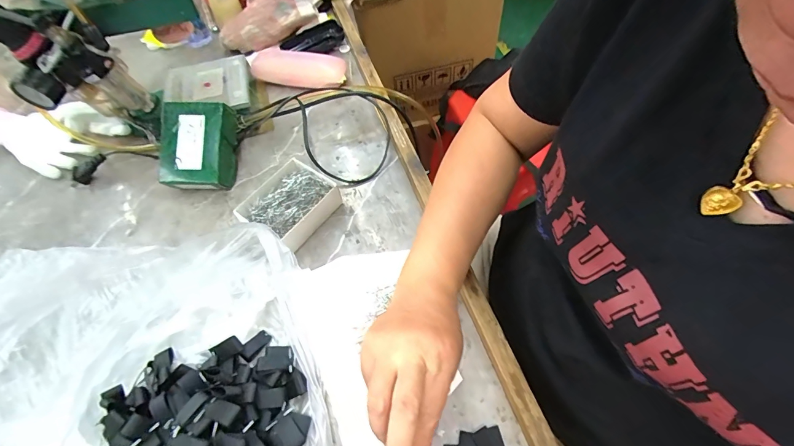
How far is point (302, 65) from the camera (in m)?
0.576
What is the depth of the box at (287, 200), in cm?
45.0
